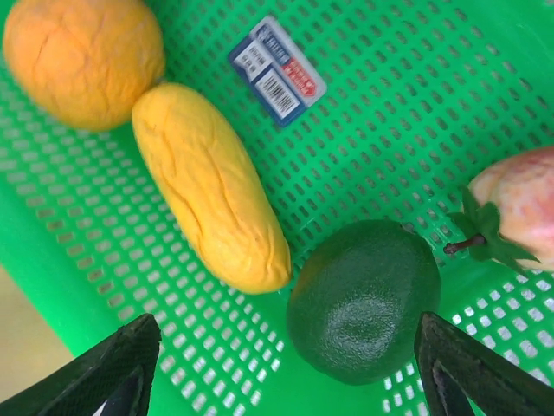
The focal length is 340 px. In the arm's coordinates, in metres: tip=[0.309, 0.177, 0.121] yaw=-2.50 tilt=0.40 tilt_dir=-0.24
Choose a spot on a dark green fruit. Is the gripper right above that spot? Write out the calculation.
Dark green fruit: at (366, 285)
Where the gripper would land: (321, 267)
Offset right in the picture: about 0.020 m
Offset up in the picture: about -0.005 m
Picture right, in the arm's axes = (cos(yaw), sin(yaw)) = (cos(-2.50), sin(-2.50)) = (-0.801, -0.598)
Picture up, in the arm's axes = (-sin(yaw), cos(yaw)) = (0.598, -0.801)
Move = offset right * picture right + offset up * picture up = 0.020 * (-0.801, -0.598) + (-0.005) * (0.598, -0.801) = (-0.019, -0.008) m
New position = tip + move = (0.309, 0.177) + (-0.019, -0.008) = (0.290, 0.169) m
Distance to move = sqrt((-0.019)^2 + (-0.008)^2) = 0.021 m
Lined up (within 0.02 m)? 0.021 >= 0.02, so no
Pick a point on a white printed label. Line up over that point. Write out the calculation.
White printed label: at (272, 87)
Where the gripper would land: (321, 267)
Offset right in the picture: about -0.036 m
Offset up in the picture: about 0.088 m
Picture right, in the arm's axes = (cos(yaw), sin(yaw)) = (cos(-2.50), sin(-2.50)) = (-0.801, -0.598)
Picture up, in the arm's axes = (-sin(yaw), cos(yaw)) = (0.598, -0.801)
Move = offset right * picture right + offset up * picture up = -0.036 * (-0.801, -0.598) + 0.088 * (0.598, -0.801) = (0.081, -0.049) m
New position = tip + move = (0.309, 0.177) + (0.081, -0.049) = (0.390, 0.128) m
Distance to move = sqrt(0.081^2 + (-0.049)^2) = 0.095 m
Lined up before moving (within 0.02 m)? 0.095 >= 0.02, so no
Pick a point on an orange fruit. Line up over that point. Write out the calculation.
Orange fruit: at (83, 56)
Where the gripper would land: (321, 267)
Offset right in the picture: about -0.109 m
Offset up in the picture: about 0.096 m
Picture right, in the arm's axes = (cos(yaw), sin(yaw)) = (cos(-2.50), sin(-2.50)) = (-0.801, -0.598)
Picture up, in the arm's axes = (-sin(yaw), cos(yaw)) = (0.598, -0.801)
Move = offset right * picture right + offset up * picture up = -0.109 * (-0.801, -0.598) + 0.096 * (0.598, -0.801) = (0.145, -0.012) m
New position = tip + move = (0.309, 0.177) + (0.145, -0.012) = (0.454, 0.165) m
Distance to move = sqrt(0.145^2 + (-0.012)^2) = 0.145 m
Lined up before moving (within 0.02 m)? 0.145 >= 0.02, so no
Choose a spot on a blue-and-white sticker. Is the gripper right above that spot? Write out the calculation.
Blue-and-white sticker: at (268, 60)
Where the gripper would land: (321, 267)
Offset right in the picture: about -0.038 m
Offset up in the picture: about 0.103 m
Picture right, in the arm's axes = (cos(yaw), sin(yaw)) = (cos(-2.50), sin(-2.50)) = (-0.801, -0.598)
Picture up, in the arm's axes = (-sin(yaw), cos(yaw)) = (0.598, -0.801)
Move = offset right * picture right + offset up * picture up = -0.038 * (-0.801, -0.598) + 0.103 * (0.598, -0.801) = (0.092, -0.060) m
New position = tip + move = (0.309, 0.177) + (0.092, -0.060) = (0.401, 0.117) m
Distance to move = sqrt(0.092^2 + (-0.060)^2) = 0.110 m
Lined up (within 0.02 m)? 0.110 >= 0.02, so no
